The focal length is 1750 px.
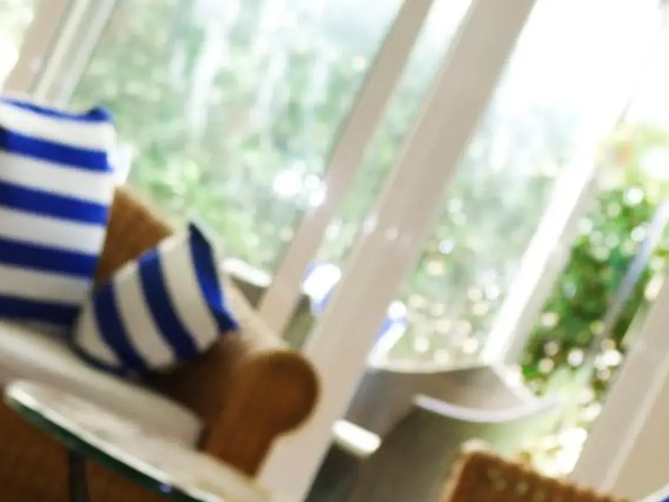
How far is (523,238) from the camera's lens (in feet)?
16.6

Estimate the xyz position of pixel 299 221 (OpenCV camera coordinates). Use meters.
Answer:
(-0.10, -0.08, 4.91)

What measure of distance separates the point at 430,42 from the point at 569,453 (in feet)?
3.98

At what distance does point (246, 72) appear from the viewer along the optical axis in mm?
5027

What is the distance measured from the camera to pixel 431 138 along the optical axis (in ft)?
15.9

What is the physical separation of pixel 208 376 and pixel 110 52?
1.45 metres

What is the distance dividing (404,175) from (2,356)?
61.8 inches

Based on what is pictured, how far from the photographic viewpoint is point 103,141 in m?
4.12

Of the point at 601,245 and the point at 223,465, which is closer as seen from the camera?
the point at 223,465

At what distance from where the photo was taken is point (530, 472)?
3.54 metres

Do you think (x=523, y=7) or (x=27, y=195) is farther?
(x=523, y=7)

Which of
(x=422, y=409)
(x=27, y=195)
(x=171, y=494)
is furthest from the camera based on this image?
(x=422, y=409)

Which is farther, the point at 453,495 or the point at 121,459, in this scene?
the point at 453,495

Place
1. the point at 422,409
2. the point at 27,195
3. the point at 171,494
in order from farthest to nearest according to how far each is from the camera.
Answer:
the point at 422,409
the point at 27,195
the point at 171,494

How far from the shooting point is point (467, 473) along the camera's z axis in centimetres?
350

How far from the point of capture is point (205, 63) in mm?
5042

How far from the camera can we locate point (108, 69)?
4979mm

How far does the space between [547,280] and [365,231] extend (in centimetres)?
58

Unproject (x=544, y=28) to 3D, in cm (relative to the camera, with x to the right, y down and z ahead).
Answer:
(57, -61, 496)

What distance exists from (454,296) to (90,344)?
4.64ft

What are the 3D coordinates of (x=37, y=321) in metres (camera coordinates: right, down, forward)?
(-0.68, 0.16, 3.96)

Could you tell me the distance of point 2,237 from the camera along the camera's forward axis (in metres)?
3.85

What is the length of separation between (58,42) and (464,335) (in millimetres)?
1416
